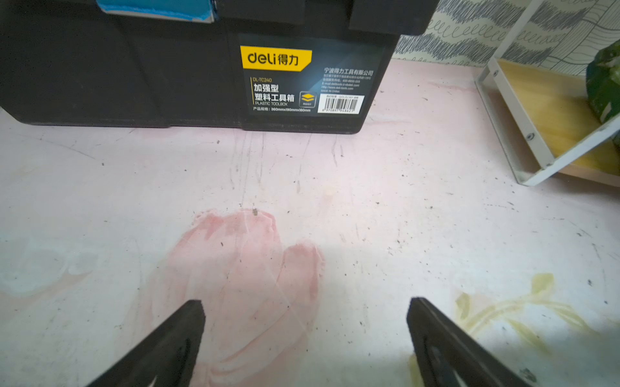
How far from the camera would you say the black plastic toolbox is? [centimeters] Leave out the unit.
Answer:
17.4
